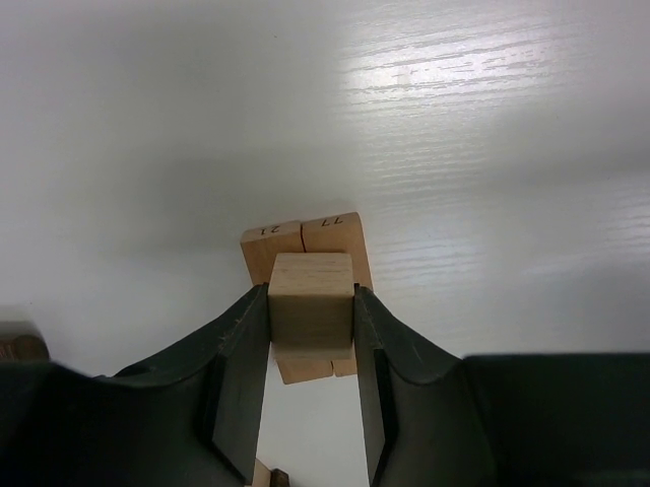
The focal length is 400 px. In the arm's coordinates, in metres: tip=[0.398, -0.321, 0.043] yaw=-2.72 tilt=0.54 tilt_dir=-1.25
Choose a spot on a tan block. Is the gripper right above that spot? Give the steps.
Tan block: pixel (312, 284)
Going straight down, the gripper lands at: (310, 293)
Error right in the image: about 0.001 m
Error up in the image: about 0.007 m
Image right, in the arm's axes = (cos(yaw), sin(yaw)) = (cos(-2.72), sin(-2.72)) = (-0.912, -0.409)
Image up, in the arm's axes = (-sin(yaw), cos(yaw)) = (0.409, -0.912)
Move = error right * image right + error up * image up = 0.001 * (-0.912, -0.409) + 0.007 * (0.409, -0.912) = (0.002, -0.007) m
New position = tip + move = (0.398, -0.321) + (0.002, -0.007) = (0.400, -0.328) m
Distance to move = sqrt(0.002^2 + (-0.007)^2) = 0.007 m
Lined up (within 0.02 m)? 0.007 < 0.02, so yes
